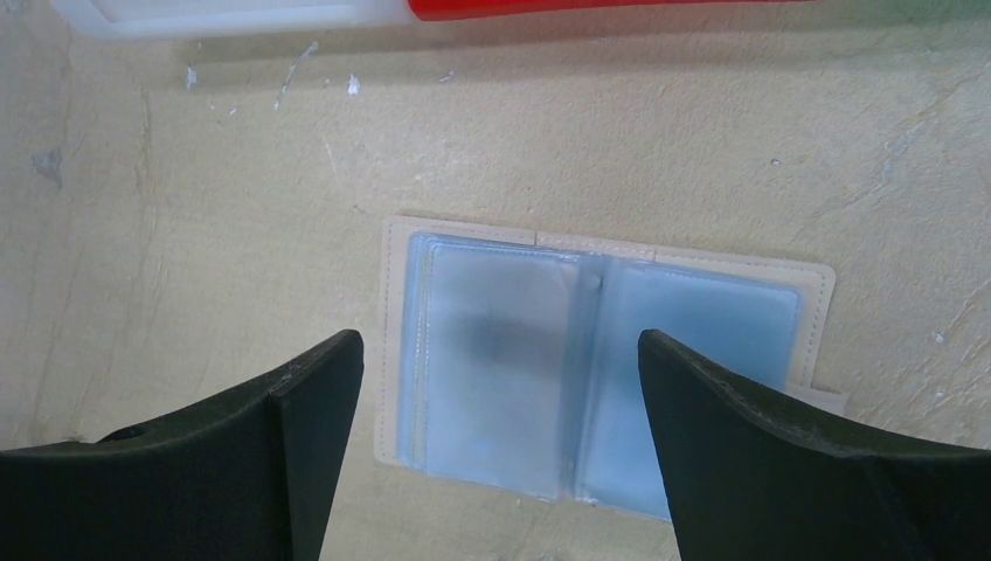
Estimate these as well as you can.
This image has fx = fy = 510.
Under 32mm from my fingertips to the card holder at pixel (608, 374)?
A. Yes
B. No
B
